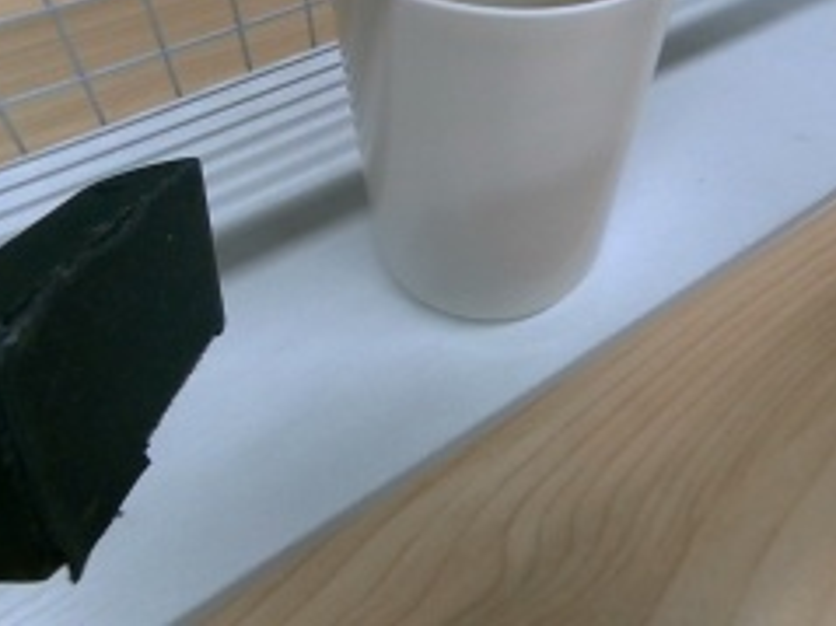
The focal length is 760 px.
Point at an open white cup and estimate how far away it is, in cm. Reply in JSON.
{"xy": [505, 64], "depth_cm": 13.1}
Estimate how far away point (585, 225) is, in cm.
18.3
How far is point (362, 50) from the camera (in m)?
0.14
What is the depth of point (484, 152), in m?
0.15
